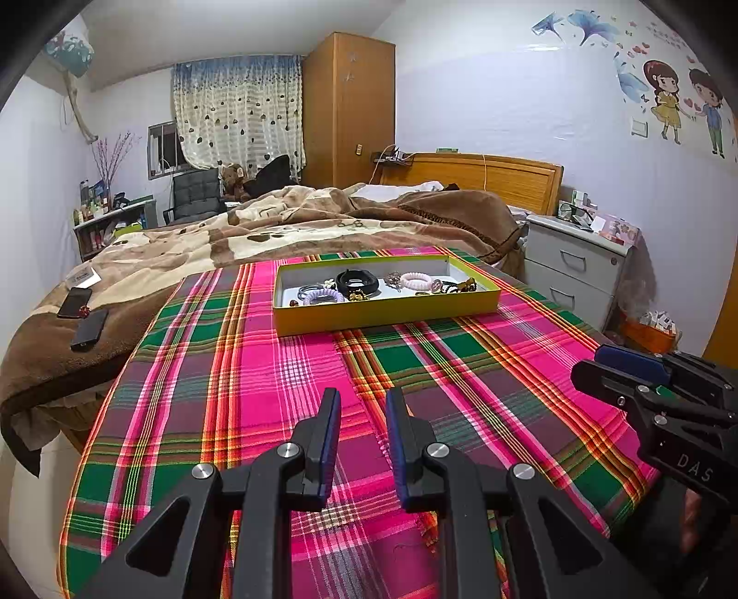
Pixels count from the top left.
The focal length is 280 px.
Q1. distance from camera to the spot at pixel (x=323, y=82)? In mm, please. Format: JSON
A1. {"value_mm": 1691}

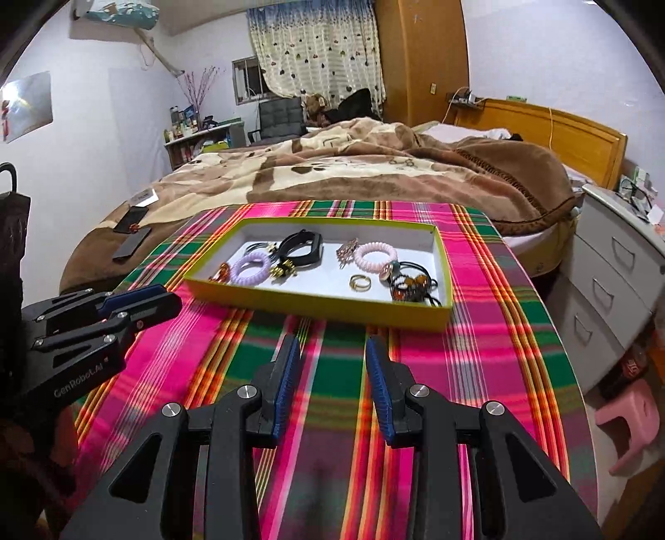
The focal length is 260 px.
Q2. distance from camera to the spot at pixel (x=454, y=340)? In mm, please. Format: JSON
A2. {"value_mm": 206}

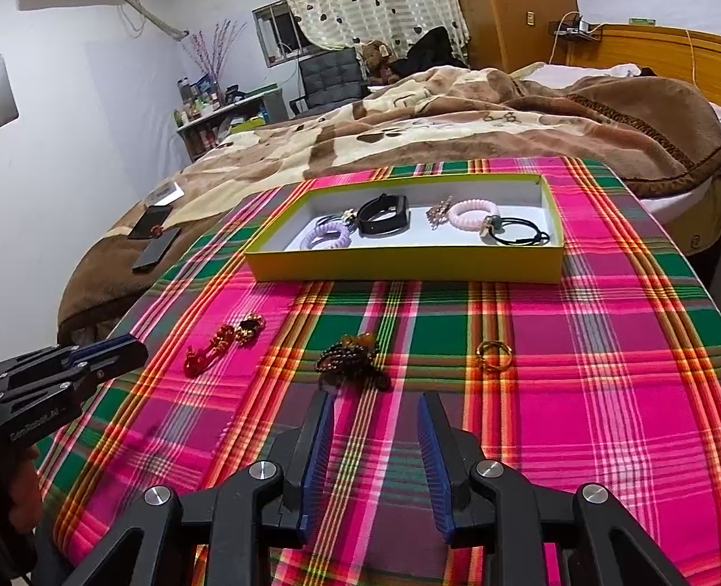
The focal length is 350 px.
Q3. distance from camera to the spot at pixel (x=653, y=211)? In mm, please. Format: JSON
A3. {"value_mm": 493}

